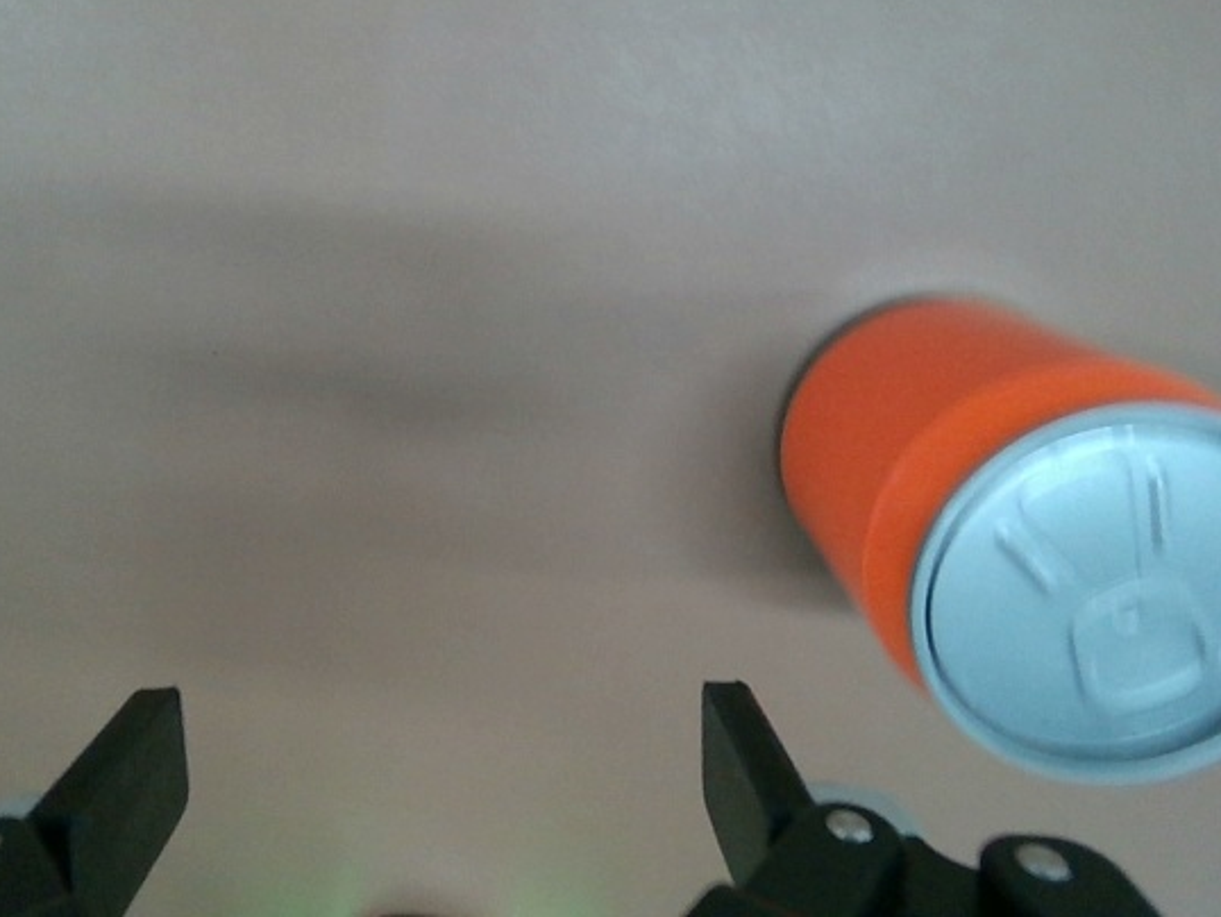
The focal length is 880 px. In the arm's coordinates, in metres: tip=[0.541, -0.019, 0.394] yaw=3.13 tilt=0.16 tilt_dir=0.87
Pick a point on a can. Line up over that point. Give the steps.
Can: at (1008, 554)
Where the gripper would land: (544, 321)
Offset right in the picture ≈ 0.193 m
Offset up in the picture ≈ -0.057 m
Picture right, in the arm's axes = (cos(yaw), sin(yaw)) = (cos(3.13), sin(3.13)) = (-1.000, 0.012)
Picture up, in the arm's axes = (-sin(yaw), cos(yaw)) = (-0.012, -1.000)
Move = offset right × picture right + offset up × picture up = 0.193 × (-1.000, 0.012) + (-0.057) × (-0.012, -1.000) = (-0.192, 0.059) m
Goal = tip + move = (0.541, -0.019) + (-0.192, 0.059) = (0.349, 0.040) m
Length of the move = √((-0.192)² + 0.059²) = 0.201 m
Lined up to begin with (within 0.02 m)? 0.201 ≥ 0.02, so no
